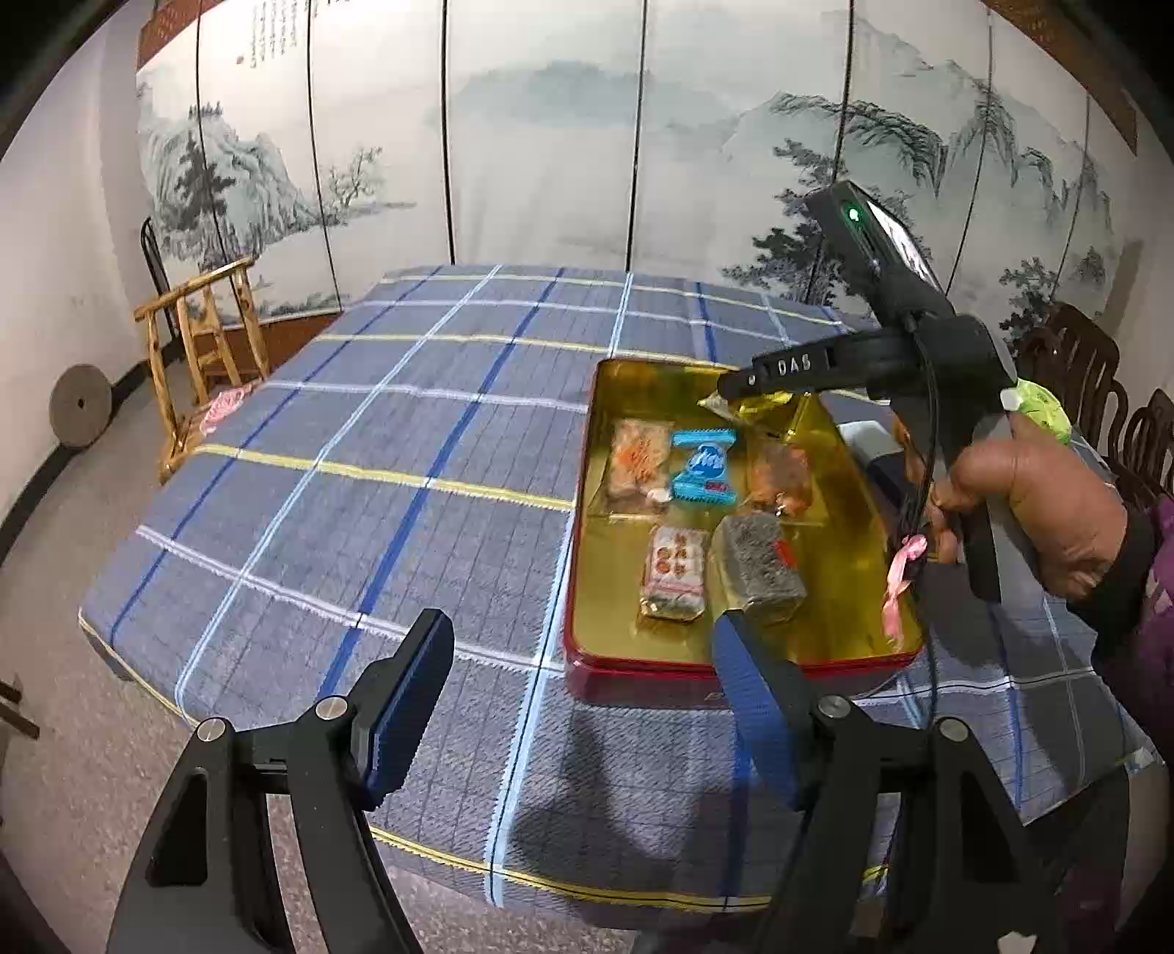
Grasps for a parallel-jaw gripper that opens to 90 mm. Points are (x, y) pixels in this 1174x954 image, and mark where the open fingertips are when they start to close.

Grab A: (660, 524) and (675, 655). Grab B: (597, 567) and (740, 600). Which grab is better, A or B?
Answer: A

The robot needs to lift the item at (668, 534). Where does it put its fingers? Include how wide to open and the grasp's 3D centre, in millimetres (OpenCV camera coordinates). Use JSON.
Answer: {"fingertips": [[644, 529], [703, 647]], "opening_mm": 82, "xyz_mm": [48, 47, 242]}

